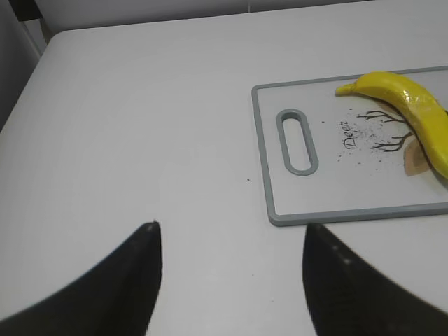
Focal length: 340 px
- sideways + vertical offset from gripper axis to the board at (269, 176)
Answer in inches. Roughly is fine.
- The gripper should go 2 inches to the right and 4 inches down.
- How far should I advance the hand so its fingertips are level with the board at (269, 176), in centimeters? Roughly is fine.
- Close to 27 centimeters.
